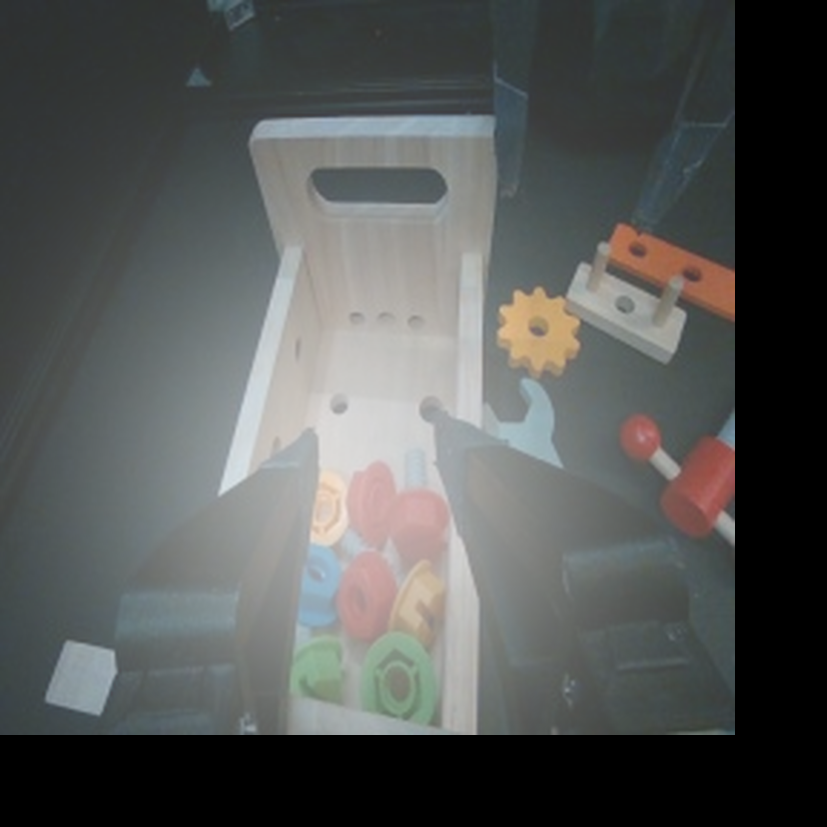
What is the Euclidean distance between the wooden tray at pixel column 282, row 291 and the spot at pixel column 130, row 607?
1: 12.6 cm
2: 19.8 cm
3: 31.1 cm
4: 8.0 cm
2
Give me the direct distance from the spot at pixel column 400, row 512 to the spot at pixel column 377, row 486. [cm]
2.7 cm.
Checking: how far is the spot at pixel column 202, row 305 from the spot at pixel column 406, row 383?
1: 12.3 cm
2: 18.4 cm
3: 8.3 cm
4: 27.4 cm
2
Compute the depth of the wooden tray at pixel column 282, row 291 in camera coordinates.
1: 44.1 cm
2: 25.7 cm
2
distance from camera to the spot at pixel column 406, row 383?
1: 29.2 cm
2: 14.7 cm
1
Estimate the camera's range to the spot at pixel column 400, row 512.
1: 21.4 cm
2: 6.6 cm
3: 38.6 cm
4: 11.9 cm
1
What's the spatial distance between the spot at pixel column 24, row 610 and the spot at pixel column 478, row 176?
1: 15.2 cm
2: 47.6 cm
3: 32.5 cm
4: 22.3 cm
3
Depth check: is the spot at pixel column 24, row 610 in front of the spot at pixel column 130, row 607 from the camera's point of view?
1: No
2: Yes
1
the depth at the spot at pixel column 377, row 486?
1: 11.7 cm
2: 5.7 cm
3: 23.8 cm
3
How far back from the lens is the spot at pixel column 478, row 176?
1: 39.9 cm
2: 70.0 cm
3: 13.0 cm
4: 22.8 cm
4
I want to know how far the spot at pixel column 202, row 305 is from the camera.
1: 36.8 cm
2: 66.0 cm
1
